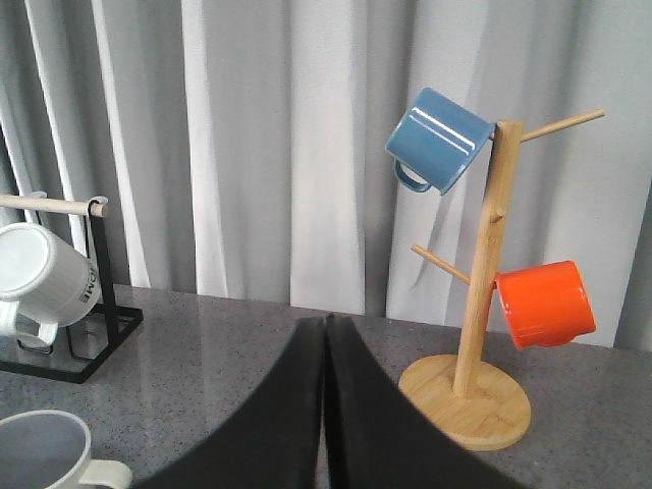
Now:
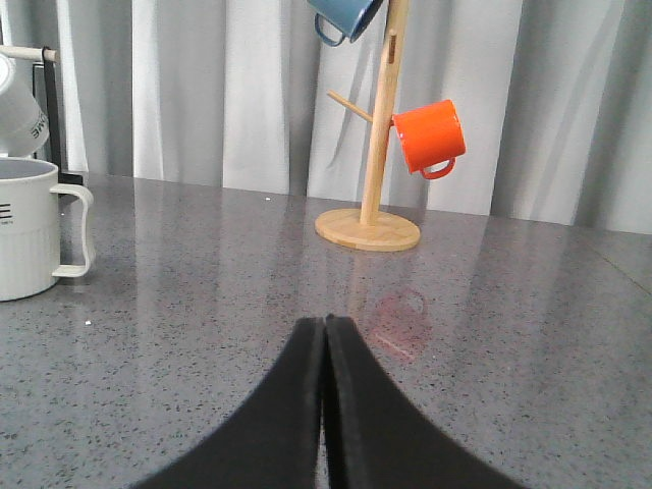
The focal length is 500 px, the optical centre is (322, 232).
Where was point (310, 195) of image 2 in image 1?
[390, 316]
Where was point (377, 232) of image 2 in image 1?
[476, 416]
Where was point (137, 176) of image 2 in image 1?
[200, 293]
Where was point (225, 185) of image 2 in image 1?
[294, 303]
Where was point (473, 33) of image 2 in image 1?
[596, 143]
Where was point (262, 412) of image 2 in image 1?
on the gripper
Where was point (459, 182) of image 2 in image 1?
hidden
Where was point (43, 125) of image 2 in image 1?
[93, 286]
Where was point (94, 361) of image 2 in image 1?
out of view
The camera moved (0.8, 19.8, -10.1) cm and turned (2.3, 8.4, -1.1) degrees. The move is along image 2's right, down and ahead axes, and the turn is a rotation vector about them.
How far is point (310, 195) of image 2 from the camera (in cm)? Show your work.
Match in image 1: (390, 316)
Lens distortion: small
Without the rotation = (390, 316) rotated by (-2.3, -8.4, 1.1) degrees = (315, 337)
Parallax in y = 337 - 195 = 142 px
Pixels from centre = 337 - 232 = 105 px
Depth = (focal length * move down - pixels from centre * move ahead) / parallax = (500 * 19.8 - 105 * (-10.1)) / 142 = (9900 - (-1060.5)) / 142 = 10960.5 / 142 = 77.2 cm
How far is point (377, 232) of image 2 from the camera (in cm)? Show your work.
Match in image 1: (476, 416)
Lens distortion: small
Without the rotation = (476, 416) rotated by (-2.3, -8.4, 1.1) degrees = (397, 435)
Parallax in y = 435 - 232 = 203 px
Pixels from centre = 435 - 232 = 203 px
Depth = (focal length * move down - pixels from centre * move ahead) / parallax = (500 * 19.8 - 203 * (-10.1)) / 203 = (9900 - (-2050.3)) / 203 = 11950.3 / 203 = 58.9 cm
